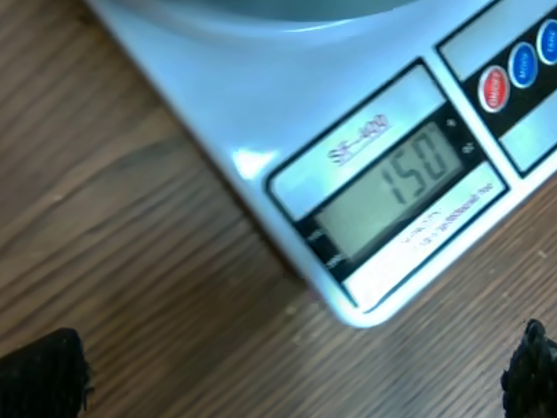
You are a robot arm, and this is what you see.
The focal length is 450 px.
Q1. Is the display seen at column 395, row 184 further left than the gripper is? Write 1 for yes and 0 for no.
A1. 0

Q2. Tell me how much farther the gripper must advance to line up with the display seen at column 395, row 184. Use cm.
A2. 6.4 cm

Q3. gripper cam: up or down to line up with the display seen at column 395, row 184?
A3. up

